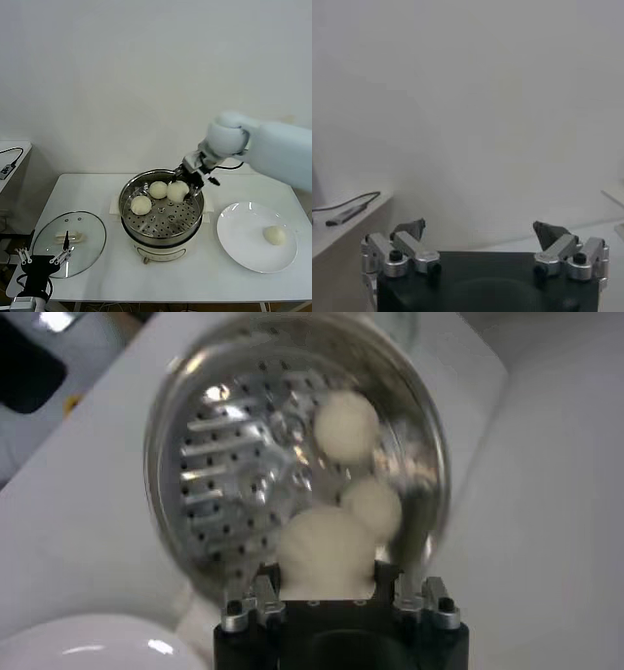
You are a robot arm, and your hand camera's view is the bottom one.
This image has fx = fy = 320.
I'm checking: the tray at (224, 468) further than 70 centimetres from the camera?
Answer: no
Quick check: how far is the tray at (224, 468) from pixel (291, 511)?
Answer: ~8.1 centimetres
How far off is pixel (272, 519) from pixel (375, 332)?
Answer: ~21.4 centimetres
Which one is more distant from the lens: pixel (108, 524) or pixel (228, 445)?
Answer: pixel (108, 524)
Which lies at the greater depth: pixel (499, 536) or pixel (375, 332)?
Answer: pixel (499, 536)
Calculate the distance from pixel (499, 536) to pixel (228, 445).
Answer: ~45.9 centimetres
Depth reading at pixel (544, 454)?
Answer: ~54.4 centimetres
